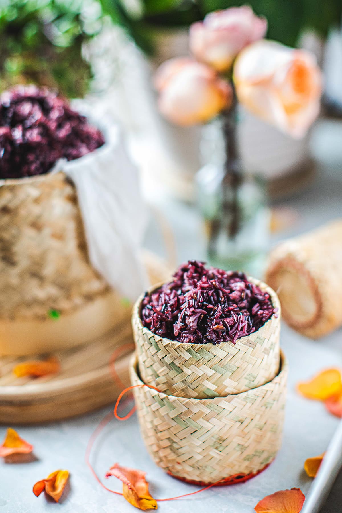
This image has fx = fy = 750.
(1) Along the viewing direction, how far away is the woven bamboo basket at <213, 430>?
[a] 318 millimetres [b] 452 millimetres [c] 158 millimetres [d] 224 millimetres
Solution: b
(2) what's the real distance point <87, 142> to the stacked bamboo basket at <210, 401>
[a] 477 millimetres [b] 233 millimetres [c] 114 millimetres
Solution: b
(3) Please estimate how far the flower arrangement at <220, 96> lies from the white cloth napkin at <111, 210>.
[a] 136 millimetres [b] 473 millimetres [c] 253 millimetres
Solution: a
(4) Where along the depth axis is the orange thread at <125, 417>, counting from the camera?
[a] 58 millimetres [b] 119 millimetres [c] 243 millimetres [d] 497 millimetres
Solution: d
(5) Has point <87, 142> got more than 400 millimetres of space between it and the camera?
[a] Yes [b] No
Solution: a
